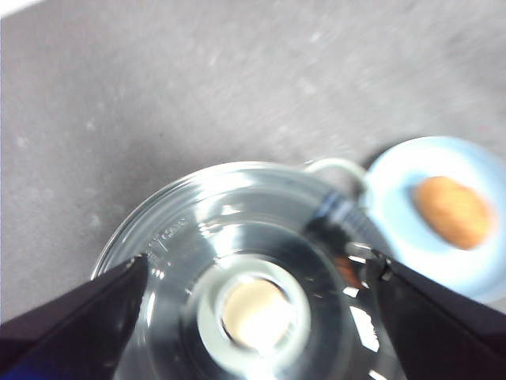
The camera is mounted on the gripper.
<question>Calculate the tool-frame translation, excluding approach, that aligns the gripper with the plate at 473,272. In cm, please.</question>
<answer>24.8 right, 16.4 down</answer>
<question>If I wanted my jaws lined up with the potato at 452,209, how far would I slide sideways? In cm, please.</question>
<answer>20.9 right</answer>
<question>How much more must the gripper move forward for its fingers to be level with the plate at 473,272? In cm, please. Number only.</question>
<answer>24.3</answer>
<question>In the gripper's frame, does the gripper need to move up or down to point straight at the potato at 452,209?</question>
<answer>down</answer>
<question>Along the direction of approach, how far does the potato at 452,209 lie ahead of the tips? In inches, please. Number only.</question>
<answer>9.6</answer>
